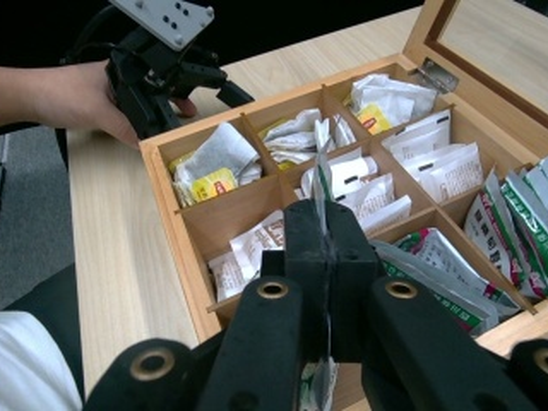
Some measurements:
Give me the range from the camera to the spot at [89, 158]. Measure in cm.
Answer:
Around 38.4 centimetres.
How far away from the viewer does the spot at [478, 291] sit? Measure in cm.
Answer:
Around 18.5 centimetres.
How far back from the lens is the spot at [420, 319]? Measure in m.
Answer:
Around 0.061 metres.
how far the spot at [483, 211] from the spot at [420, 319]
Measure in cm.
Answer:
Around 17.8 centimetres.
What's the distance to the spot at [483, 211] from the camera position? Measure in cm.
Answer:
Around 21.0 centimetres.
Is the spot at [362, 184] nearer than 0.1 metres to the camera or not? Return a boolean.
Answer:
False
